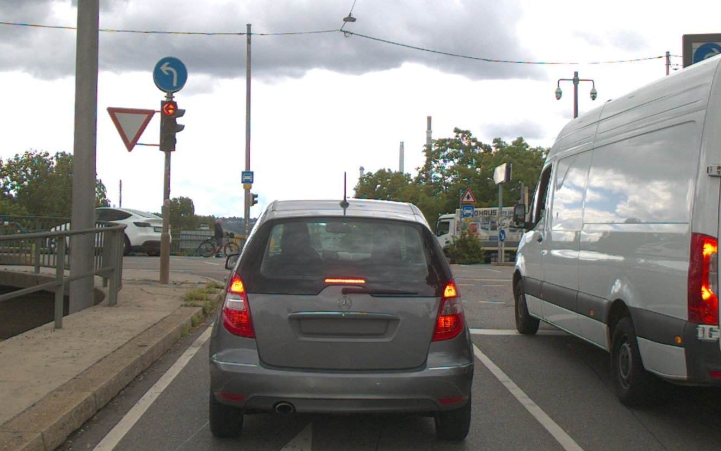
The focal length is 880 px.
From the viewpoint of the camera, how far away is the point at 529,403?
711 cm

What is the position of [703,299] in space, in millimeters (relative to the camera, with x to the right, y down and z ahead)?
(2277, 466, 5860)

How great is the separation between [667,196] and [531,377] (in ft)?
7.64

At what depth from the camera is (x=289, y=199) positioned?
609 centimetres

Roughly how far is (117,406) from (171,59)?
10061 mm

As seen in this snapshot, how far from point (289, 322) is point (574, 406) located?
2.87 m

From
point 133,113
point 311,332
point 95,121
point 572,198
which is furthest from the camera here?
point 133,113

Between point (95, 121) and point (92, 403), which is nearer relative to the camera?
point (92, 403)

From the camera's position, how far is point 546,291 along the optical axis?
10.2 m

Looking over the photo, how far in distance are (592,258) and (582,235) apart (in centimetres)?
38

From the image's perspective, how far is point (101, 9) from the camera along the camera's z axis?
1190 centimetres

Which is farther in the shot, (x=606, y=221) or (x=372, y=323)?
(x=606, y=221)

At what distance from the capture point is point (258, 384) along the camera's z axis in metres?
5.38

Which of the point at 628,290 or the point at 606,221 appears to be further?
the point at 606,221

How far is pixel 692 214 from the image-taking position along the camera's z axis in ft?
20.1

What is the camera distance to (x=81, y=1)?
11.9 meters

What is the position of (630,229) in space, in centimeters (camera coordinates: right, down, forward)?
(225, 3, 736)

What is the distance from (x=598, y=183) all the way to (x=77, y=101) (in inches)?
277

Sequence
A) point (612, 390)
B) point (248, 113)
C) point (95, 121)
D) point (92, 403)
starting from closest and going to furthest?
point (92, 403), point (612, 390), point (95, 121), point (248, 113)

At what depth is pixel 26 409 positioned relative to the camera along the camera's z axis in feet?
18.8

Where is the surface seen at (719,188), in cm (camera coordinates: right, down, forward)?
(234, -23, 575)

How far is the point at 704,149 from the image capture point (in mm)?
6108

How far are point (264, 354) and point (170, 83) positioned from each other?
1103cm
